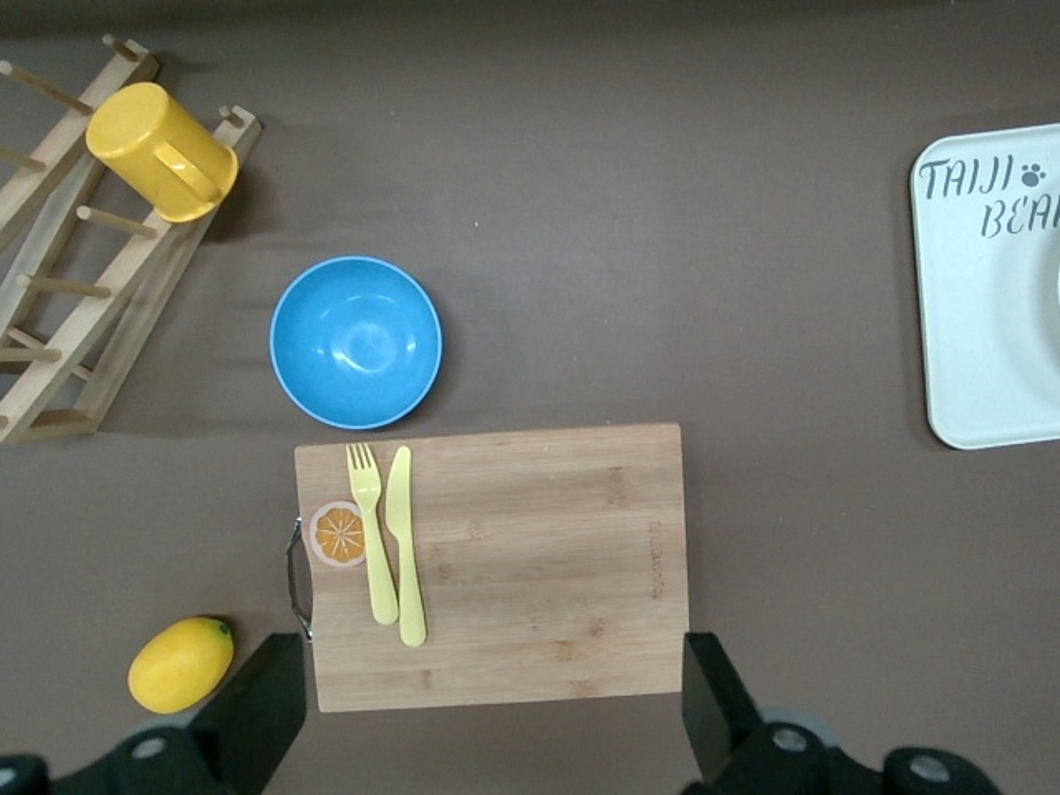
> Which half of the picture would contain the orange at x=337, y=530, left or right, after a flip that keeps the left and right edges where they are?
Left.
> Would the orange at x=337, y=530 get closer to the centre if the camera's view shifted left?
Yes.
